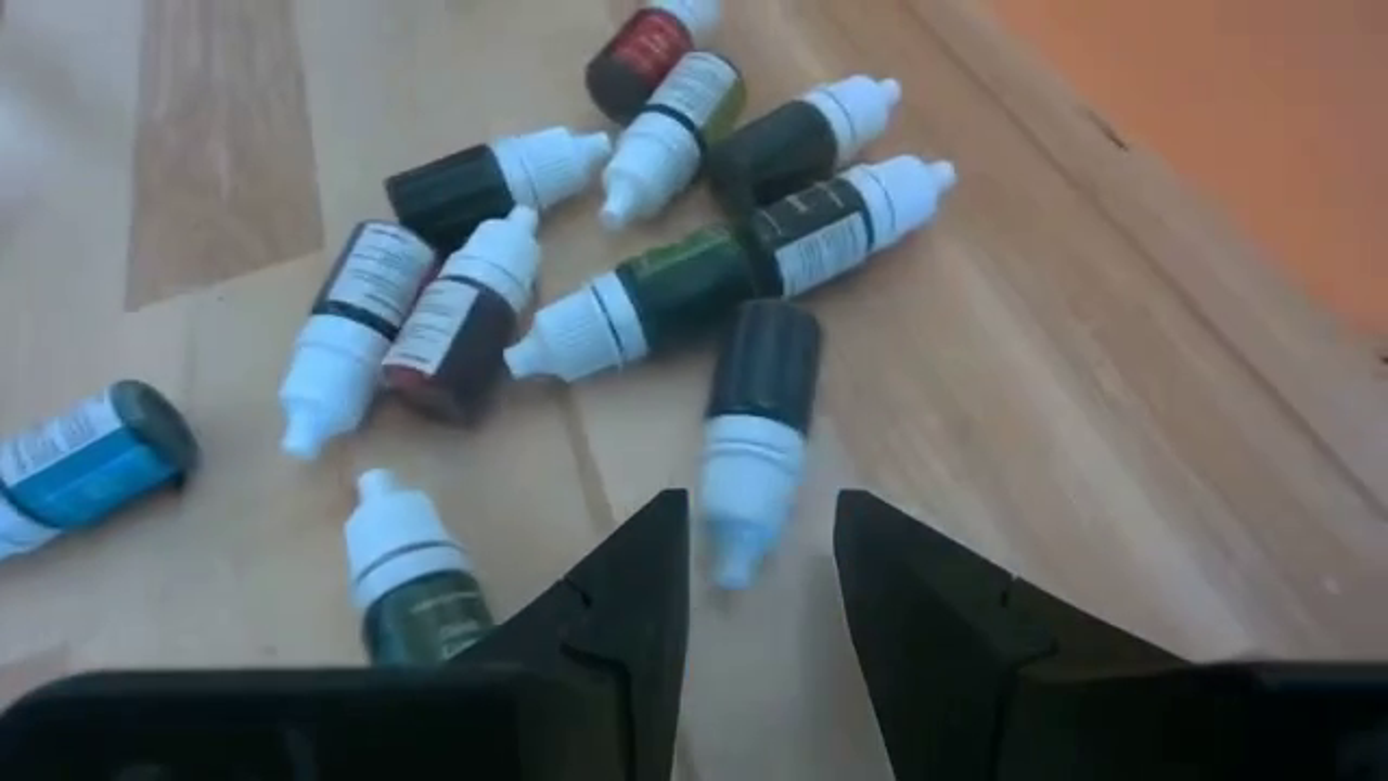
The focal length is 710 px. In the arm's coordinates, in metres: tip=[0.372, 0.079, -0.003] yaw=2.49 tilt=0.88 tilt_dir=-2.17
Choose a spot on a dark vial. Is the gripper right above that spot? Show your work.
Dark vial: pixel (755, 424)
Spot straight below the gripper: (763, 514)
Offset right in the picture ≈ -0.001 m
Offset up in the picture ≈ 0.014 m
Picture right, in the arm's axes = (cos(yaw), sin(yaw)) = (cos(2.49), sin(2.49)) = (-0.795, 0.606)
Picture up, in the arm's axes = (-sin(yaw), cos(yaw)) = (-0.606, -0.795)
Move = offset right * picture right + offset up * picture up = -0.001 * (-0.795, 0.606) + 0.014 * (-0.606, -0.795) = (-0.008, -0.012) m
Goal = tip + move = (0.372, 0.079) + (-0.008, -0.012) = (0.364, 0.067) m
Distance to move = sqrt((-0.008)^2 + (-0.012)^2) = 0.014 m
Lined up (within 0.02 m)? 0.014 < 0.02, so yes
